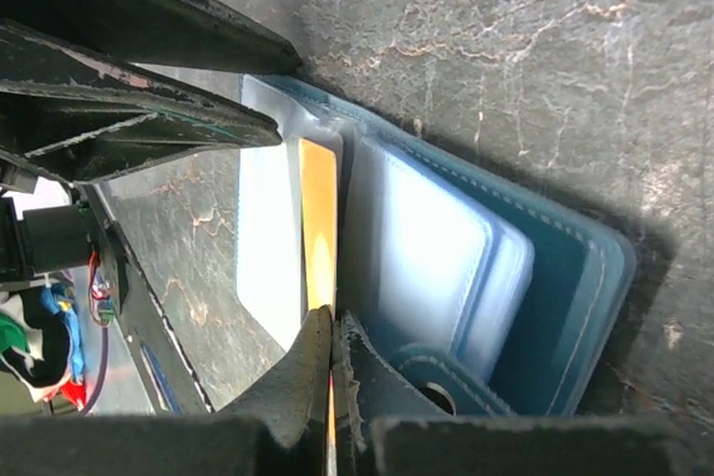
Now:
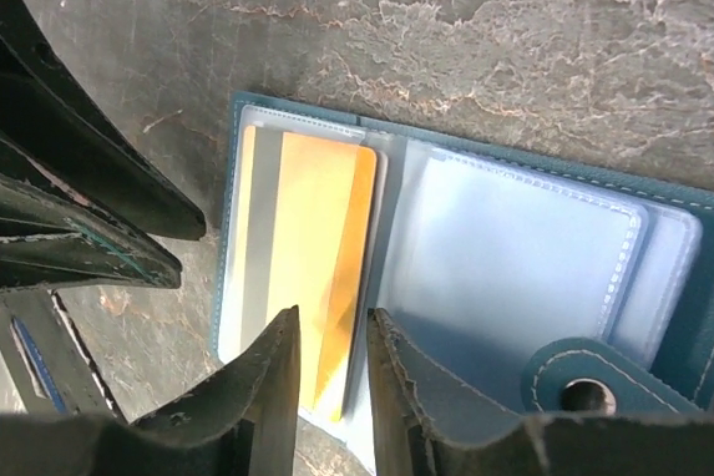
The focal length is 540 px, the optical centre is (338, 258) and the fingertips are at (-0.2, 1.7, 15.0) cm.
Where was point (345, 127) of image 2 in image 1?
[318, 104]
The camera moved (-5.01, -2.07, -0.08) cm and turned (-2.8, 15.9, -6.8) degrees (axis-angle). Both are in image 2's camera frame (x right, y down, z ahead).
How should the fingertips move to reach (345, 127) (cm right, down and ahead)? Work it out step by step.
Match in image 1: (318, 104)
Lens distortion: small
Without the rotation = (318, 104) rotated by (2.8, -15.9, 6.8) degrees = (183, 56)
Disparity in x = 183 - 345 = -162 px
Pixels from centre = 183 - 338 = -155 px
Depth = (focal length * move right - pixels from centre * move ahead) / disparity = (540 * (-5.01) - (-155) * (-0.08)) / (-162) = (-2705.4 - 12.4) / (-162) = -2717.8 / (-162) = 16.8 cm
Right of the camera = (x - centre x) * depth / focal length = (345 - 338) * 16.8 / 540 = 0.2 cm
Down from the camera = (y - centre y) * depth / focal length = (127 - 258) * 16.8 / 540 = -4.1 cm
From the fingertips = (right, down, depth) - fingertips = (0.2, -4.1, 16.8) - (-0.2, 1.7, 15.0) = (0.4, -5.8, 1.8) cm
Between the fingers? no
